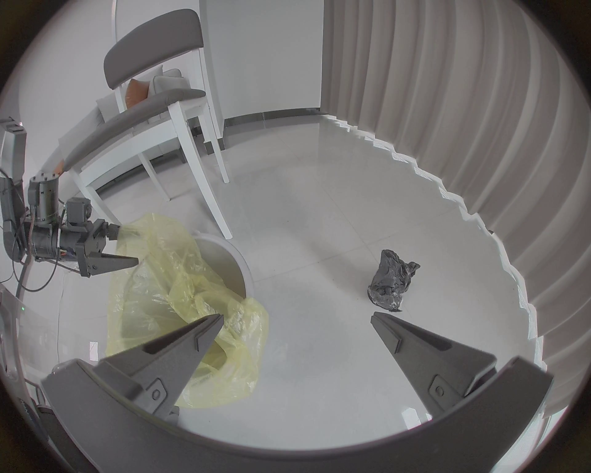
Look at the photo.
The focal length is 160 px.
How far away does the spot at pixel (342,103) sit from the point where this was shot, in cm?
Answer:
127.0cm
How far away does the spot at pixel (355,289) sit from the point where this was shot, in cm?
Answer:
41.8cm
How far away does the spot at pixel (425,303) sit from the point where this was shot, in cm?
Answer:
37.1cm
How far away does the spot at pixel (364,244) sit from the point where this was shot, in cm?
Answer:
50.8cm
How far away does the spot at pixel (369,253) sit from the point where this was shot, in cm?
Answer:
48.7cm
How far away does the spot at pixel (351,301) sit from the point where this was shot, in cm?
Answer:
39.6cm
